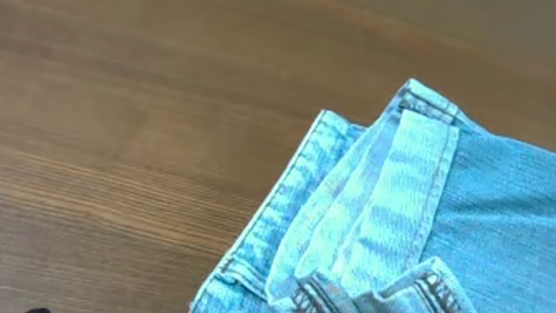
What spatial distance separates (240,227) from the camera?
0.979 ft

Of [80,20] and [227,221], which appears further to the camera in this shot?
[80,20]

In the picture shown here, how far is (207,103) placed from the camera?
0.375 meters

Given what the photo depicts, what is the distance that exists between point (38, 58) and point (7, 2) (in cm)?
7.4

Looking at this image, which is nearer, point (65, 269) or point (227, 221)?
point (65, 269)

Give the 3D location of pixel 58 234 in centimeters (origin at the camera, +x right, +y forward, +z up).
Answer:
(-10.4, 26.8, -3.7)

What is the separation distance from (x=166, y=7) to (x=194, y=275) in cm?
27.2

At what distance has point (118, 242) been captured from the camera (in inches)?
10.74

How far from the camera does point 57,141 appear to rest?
0.314 m

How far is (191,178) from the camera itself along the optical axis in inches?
12.54

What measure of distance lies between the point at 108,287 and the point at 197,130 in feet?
0.422

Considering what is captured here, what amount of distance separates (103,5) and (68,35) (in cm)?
5.6

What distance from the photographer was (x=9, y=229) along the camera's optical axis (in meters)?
0.263

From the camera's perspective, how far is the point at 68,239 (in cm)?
26.7

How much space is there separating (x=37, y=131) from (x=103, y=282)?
0.359 feet

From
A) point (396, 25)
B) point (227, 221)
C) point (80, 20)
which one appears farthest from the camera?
point (396, 25)

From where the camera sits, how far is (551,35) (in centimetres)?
56.5

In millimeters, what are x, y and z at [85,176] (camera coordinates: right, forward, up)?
(-103, 299, -11)

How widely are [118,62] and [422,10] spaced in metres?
0.337

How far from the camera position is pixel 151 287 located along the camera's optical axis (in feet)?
0.846

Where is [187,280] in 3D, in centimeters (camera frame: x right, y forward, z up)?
(-4.3, 26.6, -6.0)

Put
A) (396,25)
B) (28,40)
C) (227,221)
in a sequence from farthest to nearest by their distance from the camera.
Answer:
(396,25) → (28,40) → (227,221)

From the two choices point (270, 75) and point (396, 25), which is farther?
point (396, 25)
